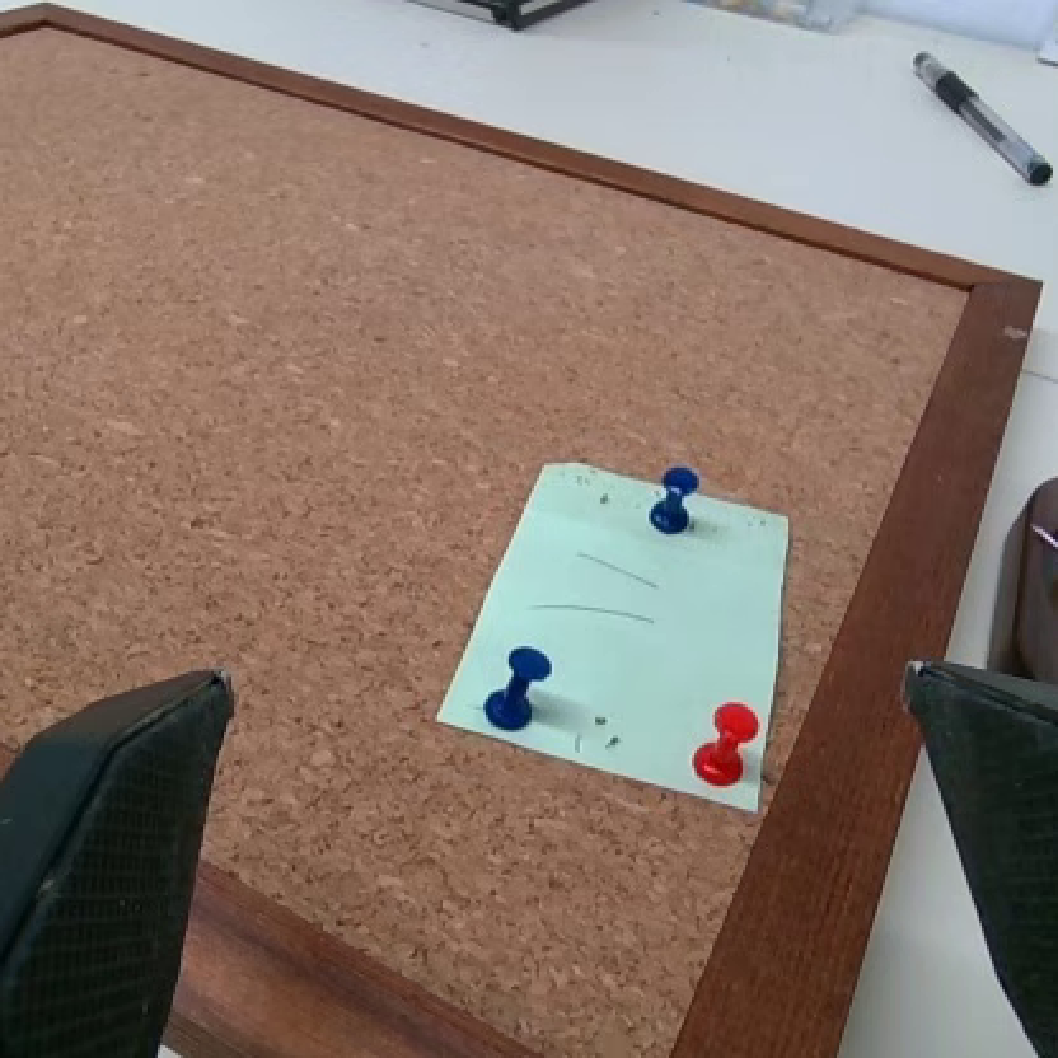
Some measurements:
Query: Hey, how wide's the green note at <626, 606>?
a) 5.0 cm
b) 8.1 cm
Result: a
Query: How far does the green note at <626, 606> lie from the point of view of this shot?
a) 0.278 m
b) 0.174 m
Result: b
